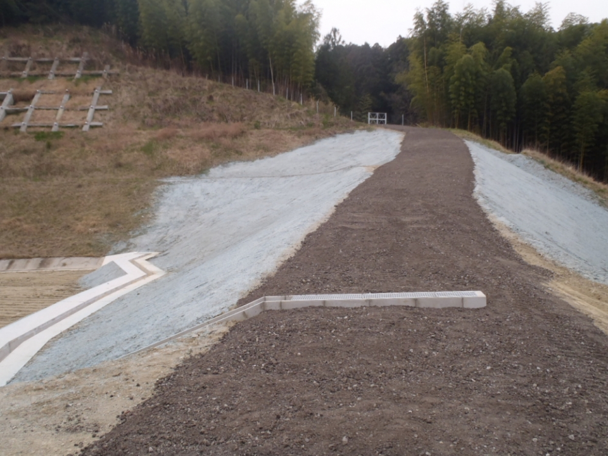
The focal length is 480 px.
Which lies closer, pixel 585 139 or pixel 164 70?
pixel 585 139

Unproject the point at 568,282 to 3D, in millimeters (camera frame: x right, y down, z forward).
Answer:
(3397, 696, 6121)

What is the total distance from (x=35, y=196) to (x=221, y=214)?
680cm

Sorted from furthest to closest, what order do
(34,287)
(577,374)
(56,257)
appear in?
1. (56,257)
2. (34,287)
3. (577,374)

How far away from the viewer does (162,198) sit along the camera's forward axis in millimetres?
15930

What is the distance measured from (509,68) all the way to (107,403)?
22.9 meters

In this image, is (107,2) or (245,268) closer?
(245,268)

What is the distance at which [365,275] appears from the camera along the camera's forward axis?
6.06 meters

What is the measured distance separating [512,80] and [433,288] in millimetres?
18996

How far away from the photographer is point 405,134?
1977 centimetres

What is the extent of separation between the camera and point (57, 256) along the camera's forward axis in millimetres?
13031

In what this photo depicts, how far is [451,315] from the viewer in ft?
15.6

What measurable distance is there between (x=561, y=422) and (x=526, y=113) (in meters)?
21.8

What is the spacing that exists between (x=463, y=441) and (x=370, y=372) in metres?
0.98

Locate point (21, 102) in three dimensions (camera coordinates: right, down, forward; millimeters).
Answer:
(-15026, -6695, 25375)

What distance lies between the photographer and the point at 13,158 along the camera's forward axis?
19781 millimetres

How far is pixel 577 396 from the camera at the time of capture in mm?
3436

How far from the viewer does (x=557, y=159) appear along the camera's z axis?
20.9 metres

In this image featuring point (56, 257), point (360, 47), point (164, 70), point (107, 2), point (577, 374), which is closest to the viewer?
point (577, 374)

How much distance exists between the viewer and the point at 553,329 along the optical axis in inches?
177

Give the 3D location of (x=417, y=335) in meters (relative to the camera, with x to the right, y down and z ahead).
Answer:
(1.05, 0.99, 4.39)

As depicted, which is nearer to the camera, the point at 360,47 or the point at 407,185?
the point at 407,185

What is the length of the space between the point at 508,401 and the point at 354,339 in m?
1.40
